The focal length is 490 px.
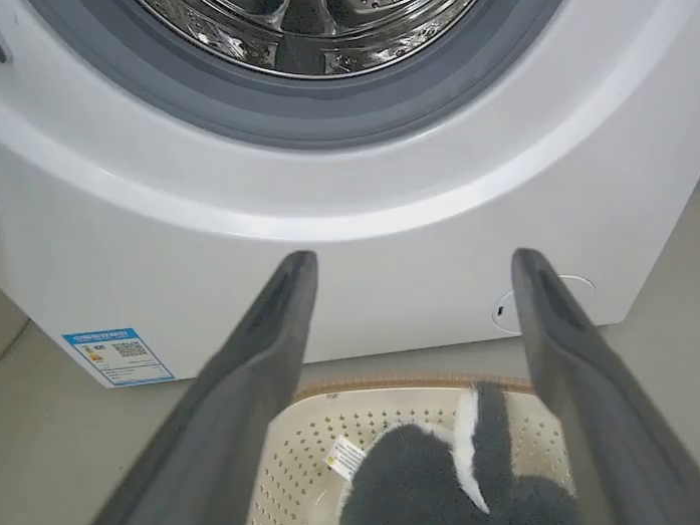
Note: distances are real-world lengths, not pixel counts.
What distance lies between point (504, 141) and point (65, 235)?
347 millimetres

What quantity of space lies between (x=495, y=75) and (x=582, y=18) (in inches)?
2.66

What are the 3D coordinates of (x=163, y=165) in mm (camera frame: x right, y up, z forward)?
(-138, 73, 385)

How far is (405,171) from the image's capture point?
392 mm

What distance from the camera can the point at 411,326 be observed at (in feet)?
1.75

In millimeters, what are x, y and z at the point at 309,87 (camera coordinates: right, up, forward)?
(-33, 143, 405)

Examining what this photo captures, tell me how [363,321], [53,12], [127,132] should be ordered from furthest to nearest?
[363,321] > [127,132] > [53,12]

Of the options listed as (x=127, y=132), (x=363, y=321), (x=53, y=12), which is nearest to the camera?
(x=53, y=12)

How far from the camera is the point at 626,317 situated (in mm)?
591

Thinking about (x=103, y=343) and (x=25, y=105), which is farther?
(x=103, y=343)

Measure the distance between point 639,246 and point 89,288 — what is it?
50.6 cm

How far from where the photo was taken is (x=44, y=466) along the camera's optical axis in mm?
588

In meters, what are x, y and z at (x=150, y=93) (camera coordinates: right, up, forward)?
(-0.132, 0.112, 0.340)

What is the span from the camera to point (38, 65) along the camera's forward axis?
32.6cm

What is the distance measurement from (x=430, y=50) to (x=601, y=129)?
14.4cm

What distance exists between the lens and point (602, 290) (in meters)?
0.50

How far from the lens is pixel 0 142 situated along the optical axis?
345 mm

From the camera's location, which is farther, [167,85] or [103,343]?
[103,343]

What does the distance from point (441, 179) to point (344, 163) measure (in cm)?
8.0

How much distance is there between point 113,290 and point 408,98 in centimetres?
30.7

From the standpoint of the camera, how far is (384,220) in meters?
0.42

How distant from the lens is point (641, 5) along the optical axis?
288 millimetres

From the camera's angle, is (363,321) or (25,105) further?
(363,321)
